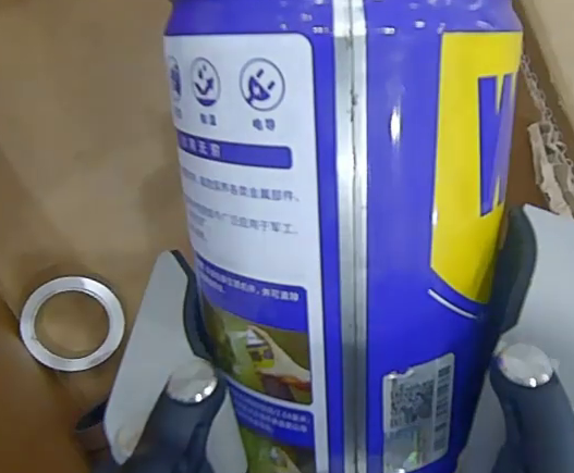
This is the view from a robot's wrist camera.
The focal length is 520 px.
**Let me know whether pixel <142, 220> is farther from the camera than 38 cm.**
no

